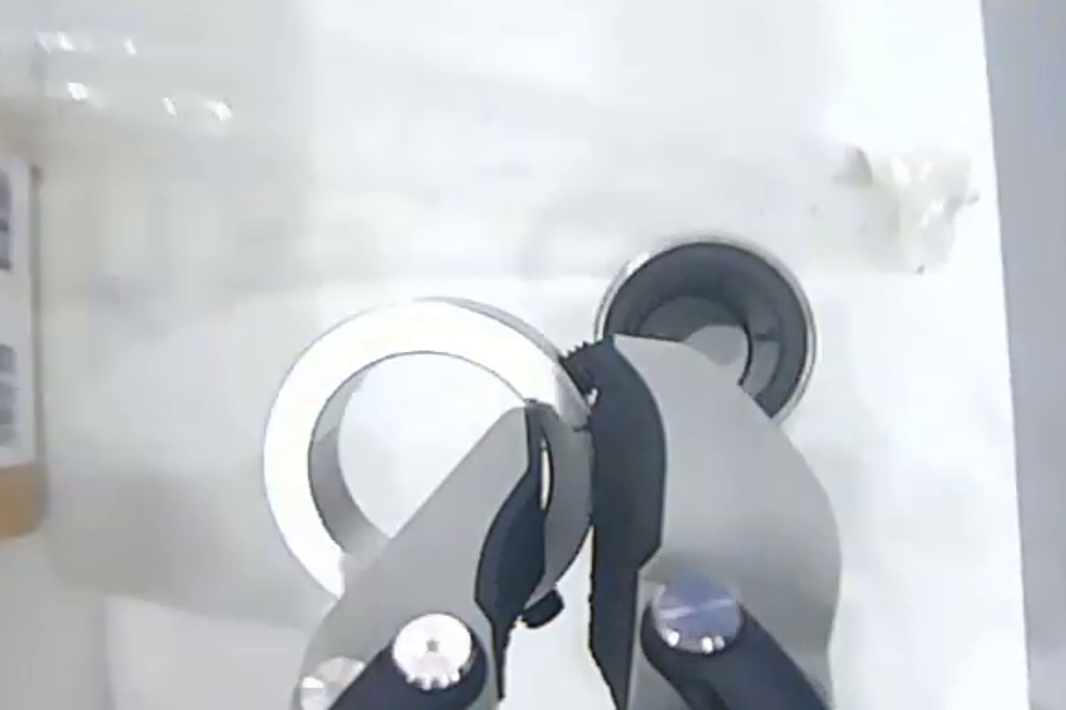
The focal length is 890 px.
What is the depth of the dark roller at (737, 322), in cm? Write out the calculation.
Real span ≈ 4.7 cm
Opposite edges: (628, 270), (813, 358)
Span in the image = √((813 − 628)² + (358 − 270)²) = 205 px
Distance = focal length × real span / span in the image = 890 × 4.7 / 205 = 20.4 cm
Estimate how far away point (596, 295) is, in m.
0.275
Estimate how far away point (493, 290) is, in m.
0.279
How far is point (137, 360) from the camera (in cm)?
29.3
